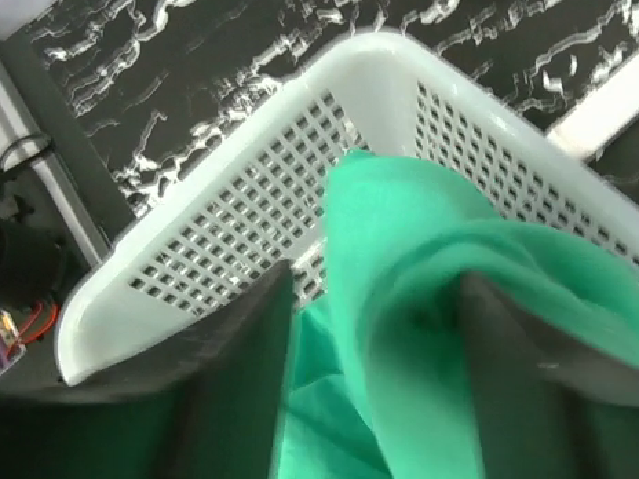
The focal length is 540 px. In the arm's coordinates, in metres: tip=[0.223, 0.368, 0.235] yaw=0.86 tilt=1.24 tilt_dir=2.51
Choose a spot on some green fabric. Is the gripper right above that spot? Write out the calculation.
Green fabric: pixel (358, 474)
Going straight down, the gripper lands at: (452, 356)
Gap right in the picture ≈ -0.033 m
Gap up in the picture ≈ -0.060 m
Picture right, in the arm's axes = (cos(yaw), sin(yaw)) = (cos(0.86), sin(0.86)) = (0.652, 0.758)
Picture up, in the arm's axes = (-sin(yaw), cos(yaw)) = (-0.758, 0.652)
Move = gap right × picture right + gap up × picture up = -0.033 × (0.652, 0.758) + (-0.060) × (-0.758, 0.652) = (0.024, -0.064) m
Goal = tip + move = (0.223, 0.368) + (0.024, -0.064) = (0.247, 0.304) m
Distance to move = √(0.024² + (-0.064)²) = 0.068 m
Lined up (within 0.02 m)? 0.068 ≥ 0.02, so no
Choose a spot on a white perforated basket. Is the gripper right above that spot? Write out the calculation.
White perforated basket: pixel (379, 94)
Going straight down, the gripper lands at: (452, 356)
Gap right in the picture ≈ -0.027 m
Gap up in the picture ≈ 0.146 m
Picture right, in the arm's axes = (cos(yaw), sin(yaw)) = (cos(0.86), sin(0.86)) = (0.652, 0.758)
Picture up, in the arm's axes = (-sin(yaw), cos(yaw)) = (-0.758, 0.652)
Move = gap right × picture right + gap up × picture up = -0.027 × (0.652, 0.758) + 0.146 × (-0.758, 0.652) = (-0.128, 0.075) m
Goal = tip + move = (0.223, 0.368) + (-0.128, 0.075) = (0.095, 0.443) m
Distance to move = √((-0.128)² + 0.075²) = 0.148 m
Lined up (within 0.02 m)? 0.148 ≥ 0.02, so no
